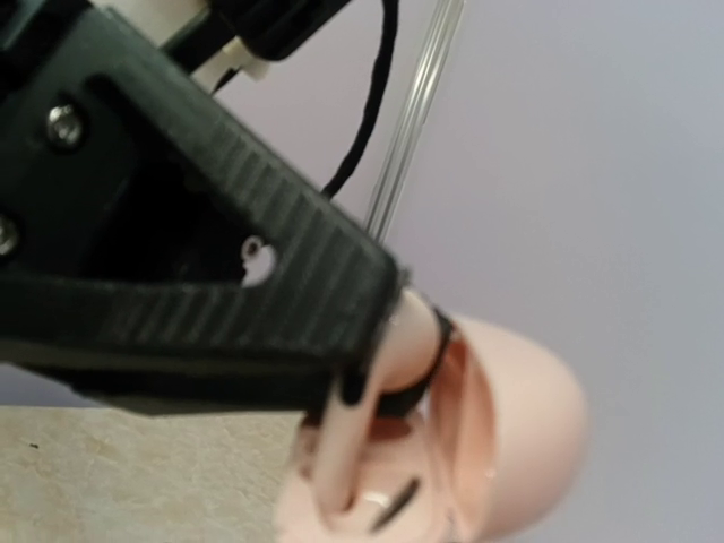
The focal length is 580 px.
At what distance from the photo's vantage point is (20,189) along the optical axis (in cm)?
8.7

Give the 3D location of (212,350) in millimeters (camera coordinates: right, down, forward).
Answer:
(-18, 10, 69)

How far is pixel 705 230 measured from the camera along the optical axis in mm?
576

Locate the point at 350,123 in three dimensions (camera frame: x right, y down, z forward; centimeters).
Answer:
(-1.0, -22.8, 87.6)

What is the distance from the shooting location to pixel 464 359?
8.4 cm

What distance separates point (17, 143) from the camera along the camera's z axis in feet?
0.28

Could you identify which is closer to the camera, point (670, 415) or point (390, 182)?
point (670, 415)

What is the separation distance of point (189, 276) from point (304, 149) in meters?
0.75

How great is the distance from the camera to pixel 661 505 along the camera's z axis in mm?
569

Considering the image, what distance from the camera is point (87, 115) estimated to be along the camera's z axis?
0.09 meters

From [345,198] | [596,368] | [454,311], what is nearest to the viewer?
[596,368]

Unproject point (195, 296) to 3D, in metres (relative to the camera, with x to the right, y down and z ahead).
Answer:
(-0.020, 0.003, 0.072)

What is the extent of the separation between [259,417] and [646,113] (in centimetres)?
68.2

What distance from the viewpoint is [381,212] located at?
3.122 feet

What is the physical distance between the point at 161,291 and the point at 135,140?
3.6 centimetres

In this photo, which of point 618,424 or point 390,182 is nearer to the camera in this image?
point 618,424

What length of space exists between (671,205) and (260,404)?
646 mm

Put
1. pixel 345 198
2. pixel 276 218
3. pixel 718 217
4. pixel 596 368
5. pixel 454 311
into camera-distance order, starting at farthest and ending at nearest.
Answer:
1. pixel 345 198
2. pixel 454 311
3. pixel 596 368
4. pixel 718 217
5. pixel 276 218

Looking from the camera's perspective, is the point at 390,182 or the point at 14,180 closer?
the point at 14,180

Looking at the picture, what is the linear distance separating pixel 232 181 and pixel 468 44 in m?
0.89

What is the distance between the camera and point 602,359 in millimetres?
651

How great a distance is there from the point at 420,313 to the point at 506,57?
83.2cm

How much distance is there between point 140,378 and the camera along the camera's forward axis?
0.325 ft
